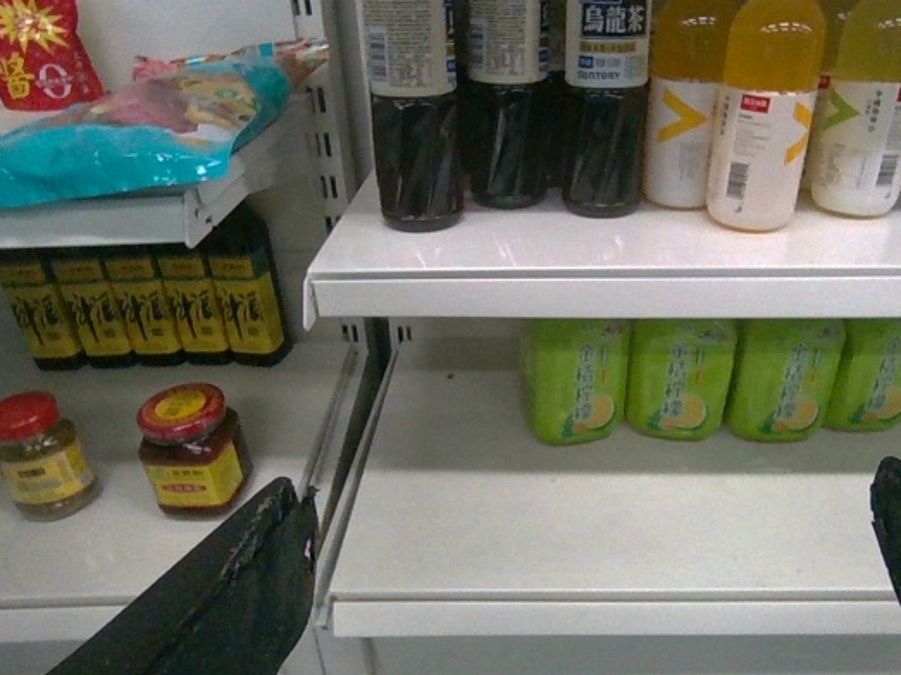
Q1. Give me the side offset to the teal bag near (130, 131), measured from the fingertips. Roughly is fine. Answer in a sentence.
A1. To line the gripper up with the teal bag near (130, 131), it needs to move 0.25 metres left.

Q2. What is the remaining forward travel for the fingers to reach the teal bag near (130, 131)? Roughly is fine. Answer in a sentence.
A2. Along where the gripper points, the separation between its tips and the teal bag near (130, 131) is 0.36 metres.

